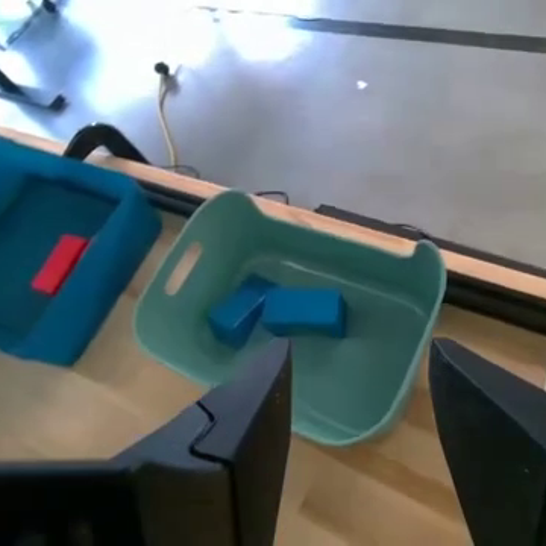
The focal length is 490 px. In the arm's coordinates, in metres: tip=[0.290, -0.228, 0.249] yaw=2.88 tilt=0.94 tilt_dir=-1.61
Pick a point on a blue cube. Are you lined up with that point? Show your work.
Blue cube: at (302, 310)
Spot straight below the gripper: (453, 500)
Error right in the image ≈ -0.092 m
Error up in the image ≈ 0.132 m
Image right, in the arm's axes = (cos(yaw), sin(yaw)) = (cos(2.88), sin(2.88)) = (-0.966, 0.259)
Image up, in the arm's axes = (-sin(yaw), cos(yaw)) = (-0.259, -0.966)
Move = error right × image right + error up × image up = -0.092 × (-0.966, 0.259) + 0.132 × (-0.259, -0.966) = (0.055, -0.151) m
Target = tip + move = (0.290, -0.228) + (0.055, -0.151) = (0.345, -0.379) m
Length of the move = √(0.055² + (-0.151)²) = 0.161 m
Lined up (within 0.02 m)? 0.161 ≥ 0.02, so no
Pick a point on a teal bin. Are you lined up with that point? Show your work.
Teal bin: at (357, 370)
Spot straight below the gripper: (453, 500)
Error right in the image ≈ -0.059 m
Error up in the image ≈ 0.092 m
Image right, in the arm's axes = (cos(yaw), sin(yaw)) = (cos(2.88), sin(2.88)) = (-0.966, 0.259)
Image up, in the arm's axes = (-sin(yaw), cos(yaw)) = (-0.259, -0.966)
Move = error right × image right + error up × image up = -0.059 × (-0.966, 0.259) + 0.092 × (-0.259, -0.966) = (0.033, -0.104) m
Target = tip + move = (0.290, -0.228) + (0.033, -0.104) = (0.323, -0.332) m
Length of the move = √(0.033² + (-0.104)²) = 0.109 m
Lined up (within 0.02 m)? 0.109 ≥ 0.02, so no
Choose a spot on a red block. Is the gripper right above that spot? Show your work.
Red block: at (62, 258)
Spot straight below the gripper: (453, 500)
Error right in the image ≈ -0.335 m
Error up in the image ≈ 0.220 m
Image right, in the arm's axes = (cos(yaw), sin(yaw)) = (cos(2.88), sin(2.88)) = (-0.966, 0.259)
Image up, in the arm's axes = (-sin(yaw), cos(yaw)) = (-0.259, -0.966)
Move = error right × image right + error up × image up = -0.335 × (-0.966, 0.259) + 0.220 × (-0.259, -0.966) = (0.267, -0.299) m
Target = tip + move = (0.290, -0.228) + (0.267, -0.299) = (0.557, -0.527) m
Length of the move = √(0.267² + (-0.299)²) = 0.401 m
Lined up (within 0.02 m)? 0.401 ≥ 0.02, so no
